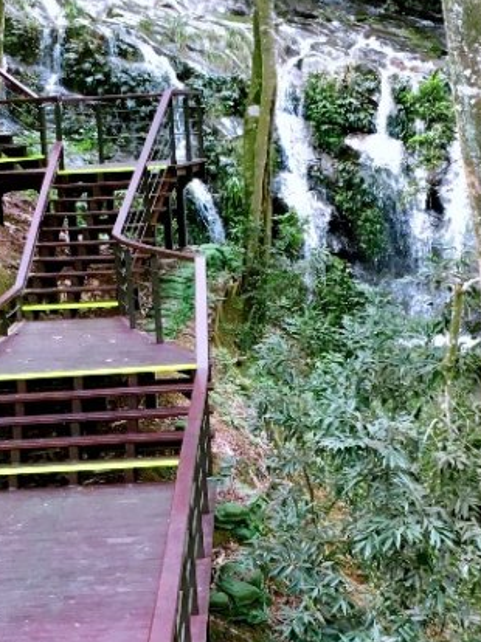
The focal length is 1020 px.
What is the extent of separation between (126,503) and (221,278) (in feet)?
21.2

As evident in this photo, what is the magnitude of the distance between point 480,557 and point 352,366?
5.56 ft

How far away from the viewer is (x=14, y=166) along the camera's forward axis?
11.7m

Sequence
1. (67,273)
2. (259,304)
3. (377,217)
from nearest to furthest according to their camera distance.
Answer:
(67,273) < (259,304) < (377,217)

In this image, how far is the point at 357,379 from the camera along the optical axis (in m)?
7.42

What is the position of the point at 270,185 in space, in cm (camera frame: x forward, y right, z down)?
(1523, 44, -202)

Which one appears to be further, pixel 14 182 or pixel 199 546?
pixel 14 182

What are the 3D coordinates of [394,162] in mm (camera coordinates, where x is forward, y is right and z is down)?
(16265, 2421, -2509)

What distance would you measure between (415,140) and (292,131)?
1927 mm

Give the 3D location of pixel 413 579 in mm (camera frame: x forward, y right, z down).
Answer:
(6523, 1094, 1644)

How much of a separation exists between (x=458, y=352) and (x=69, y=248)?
184 inches

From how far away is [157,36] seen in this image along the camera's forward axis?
17.6 meters

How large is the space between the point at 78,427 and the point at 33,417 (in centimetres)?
47

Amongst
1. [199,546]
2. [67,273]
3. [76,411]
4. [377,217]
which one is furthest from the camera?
[377,217]

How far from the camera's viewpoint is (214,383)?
11.1 meters

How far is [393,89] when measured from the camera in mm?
17260

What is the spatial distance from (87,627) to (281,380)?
3184 millimetres

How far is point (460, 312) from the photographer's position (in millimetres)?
7281

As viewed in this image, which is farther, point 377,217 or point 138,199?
point 377,217

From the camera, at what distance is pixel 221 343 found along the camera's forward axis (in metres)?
12.6

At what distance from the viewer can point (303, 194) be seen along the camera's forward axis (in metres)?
15.9

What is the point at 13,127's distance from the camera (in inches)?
575

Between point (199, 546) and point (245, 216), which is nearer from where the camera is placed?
point (199, 546)
